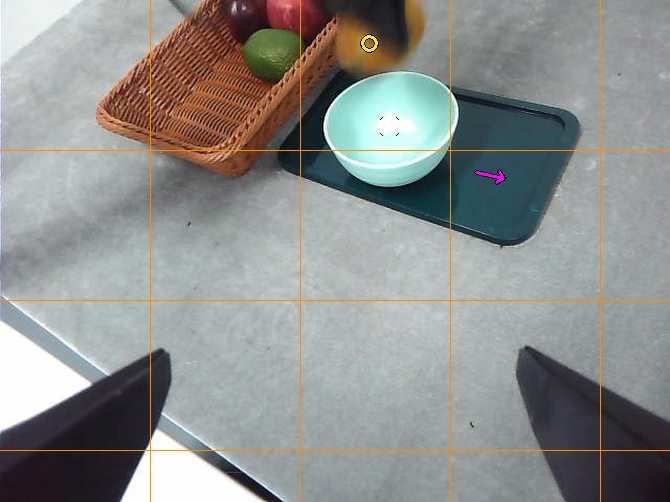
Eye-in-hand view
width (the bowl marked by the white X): 119 mm
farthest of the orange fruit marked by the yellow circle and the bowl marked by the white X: the bowl
